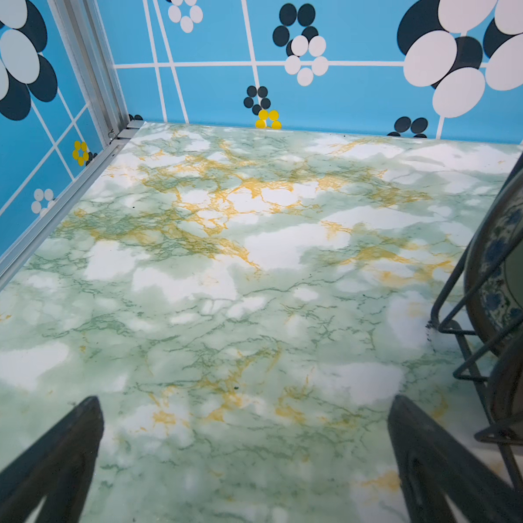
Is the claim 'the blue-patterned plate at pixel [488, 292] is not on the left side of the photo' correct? yes
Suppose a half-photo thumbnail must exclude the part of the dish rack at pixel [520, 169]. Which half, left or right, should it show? left
